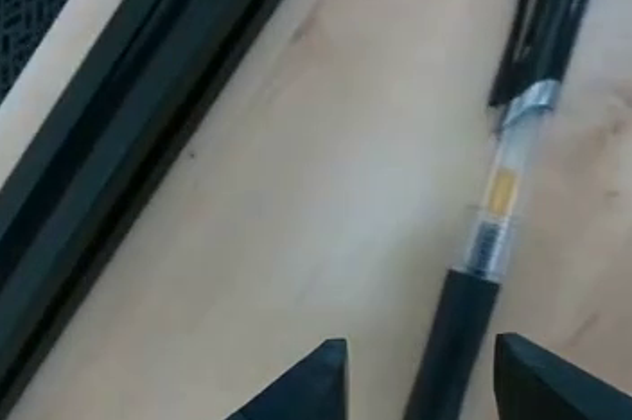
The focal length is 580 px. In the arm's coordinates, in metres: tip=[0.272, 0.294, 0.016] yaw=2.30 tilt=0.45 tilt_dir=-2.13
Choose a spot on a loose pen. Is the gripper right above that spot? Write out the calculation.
Loose pen: at (476, 320)
Spot straight below the gripper: (420, 358)
Error right in the picture ~ 0.011 m
Error up in the picture ~ 0.008 m
Picture right, in the arm's axes = (cos(yaw), sin(yaw)) = (cos(2.30), sin(2.30)) = (-0.666, 0.746)
Picture up, in the arm's axes = (-sin(yaw), cos(yaw)) = (-0.746, -0.666)
Move = error right * picture right + error up * picture up = 0.011 * (-0.666, 0.746) + 0.008 * (-0.746, -0.666) = (-0.013, 0.003) m
New position = tip + move = (0.272, 0.294) + (-0.013, 0.003) = (0.259, 0.297) m
Length of the move = sqrt((-0.013)**2 + 0.003**2) = 0.013 m
Lined up (within 0.02 m)? 0.013 < 0.02, so yes
